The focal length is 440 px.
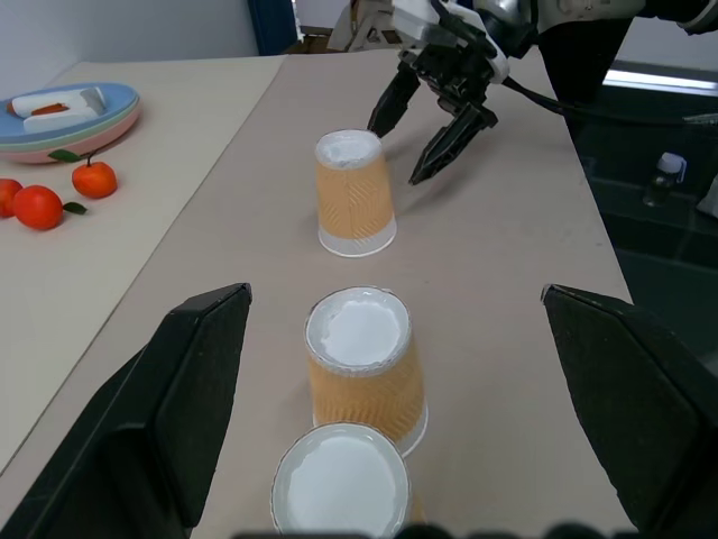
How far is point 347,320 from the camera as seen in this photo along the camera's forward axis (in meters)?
0.215

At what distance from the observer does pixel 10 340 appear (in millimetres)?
331

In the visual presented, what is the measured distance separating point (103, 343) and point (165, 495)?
30.3 centimetres

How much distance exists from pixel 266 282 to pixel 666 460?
310mm

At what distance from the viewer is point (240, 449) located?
254mm

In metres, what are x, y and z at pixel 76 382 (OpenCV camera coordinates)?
(-0.194, 0.076, 0.300)

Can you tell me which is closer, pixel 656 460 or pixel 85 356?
pixel 656 460

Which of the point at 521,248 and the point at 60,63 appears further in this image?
the point at 60,63

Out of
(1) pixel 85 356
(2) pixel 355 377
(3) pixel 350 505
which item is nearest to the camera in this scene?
(3) pixel 350 505

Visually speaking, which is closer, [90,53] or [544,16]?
[544,16]

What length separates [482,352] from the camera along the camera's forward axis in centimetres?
28.5

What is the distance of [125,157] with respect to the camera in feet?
1.721

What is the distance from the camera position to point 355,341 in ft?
0.678

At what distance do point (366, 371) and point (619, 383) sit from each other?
0.132 metres

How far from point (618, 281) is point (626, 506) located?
28.8cm

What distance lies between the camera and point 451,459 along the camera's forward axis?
0.239 metres

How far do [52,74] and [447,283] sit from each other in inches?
30.44

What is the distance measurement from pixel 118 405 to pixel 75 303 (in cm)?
35.4

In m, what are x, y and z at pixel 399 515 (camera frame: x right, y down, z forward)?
(0.014, 0.084, 0.151)

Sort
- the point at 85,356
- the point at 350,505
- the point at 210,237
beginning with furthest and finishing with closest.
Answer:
the point at 210,237 → the point at 85,356 → the point at 350,505

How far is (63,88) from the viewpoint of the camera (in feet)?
2.037

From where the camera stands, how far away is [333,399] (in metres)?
0.212

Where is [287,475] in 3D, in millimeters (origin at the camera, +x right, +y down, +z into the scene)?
(-27, 76, 163)
